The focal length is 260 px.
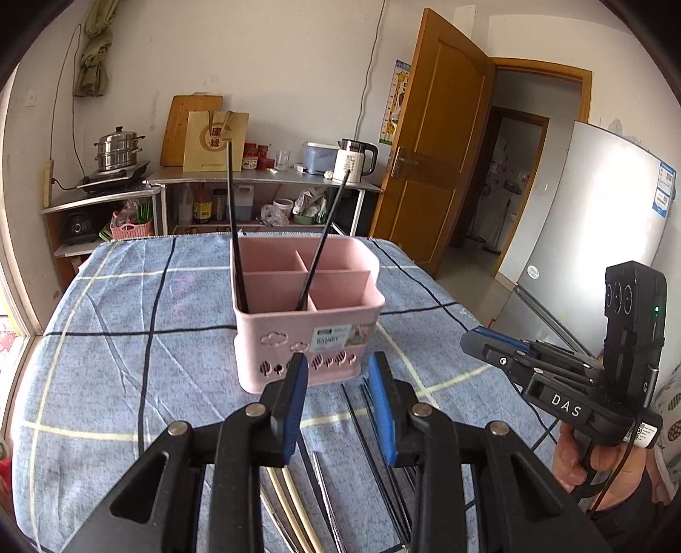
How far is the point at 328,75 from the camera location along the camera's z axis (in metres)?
1.202

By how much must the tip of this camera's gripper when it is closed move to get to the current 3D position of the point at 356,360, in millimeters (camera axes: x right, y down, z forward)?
(23, 43, 165)

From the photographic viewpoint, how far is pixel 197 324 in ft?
1.039

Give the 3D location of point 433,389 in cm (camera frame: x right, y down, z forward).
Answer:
(12.6, 12.5, 30.7)

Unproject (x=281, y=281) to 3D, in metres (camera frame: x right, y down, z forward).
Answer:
(-0.053, -0.011, 0.247)

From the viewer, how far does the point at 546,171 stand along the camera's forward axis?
1805 millimetres

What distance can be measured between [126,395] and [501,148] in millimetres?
4011

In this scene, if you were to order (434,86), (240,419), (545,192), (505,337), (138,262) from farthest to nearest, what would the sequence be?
1. (545,192)
2. (434,86)
3. (138,262)
4. (505,337)
5. (240,419)

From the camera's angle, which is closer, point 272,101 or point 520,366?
point 520,366

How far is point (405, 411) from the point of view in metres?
0.077

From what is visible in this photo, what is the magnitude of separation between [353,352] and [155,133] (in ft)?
5.296

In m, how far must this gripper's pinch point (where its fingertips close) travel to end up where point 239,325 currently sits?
0.116

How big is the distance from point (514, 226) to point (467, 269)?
758 mm

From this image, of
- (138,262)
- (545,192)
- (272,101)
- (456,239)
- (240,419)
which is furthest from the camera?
(456,239)

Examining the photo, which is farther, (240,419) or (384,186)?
(384,186)

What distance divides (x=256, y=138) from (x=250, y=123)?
0.105 m

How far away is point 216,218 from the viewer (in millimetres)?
1382

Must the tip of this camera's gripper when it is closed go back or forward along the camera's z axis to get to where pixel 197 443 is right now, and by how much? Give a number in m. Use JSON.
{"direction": "back", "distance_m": 0.068}

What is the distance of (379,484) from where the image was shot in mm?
197

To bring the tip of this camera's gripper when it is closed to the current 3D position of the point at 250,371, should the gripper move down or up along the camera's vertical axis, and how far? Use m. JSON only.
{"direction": "down", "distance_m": 0.045}

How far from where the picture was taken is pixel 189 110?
3.328 ft

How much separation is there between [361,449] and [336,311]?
0.468 feet

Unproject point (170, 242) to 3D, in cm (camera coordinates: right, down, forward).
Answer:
(-35.4, -10.7, 46.9)

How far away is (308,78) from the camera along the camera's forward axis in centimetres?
118.1

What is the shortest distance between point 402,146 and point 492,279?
6.746ft

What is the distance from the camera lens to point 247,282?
23.4cm

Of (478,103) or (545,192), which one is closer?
(478,103)
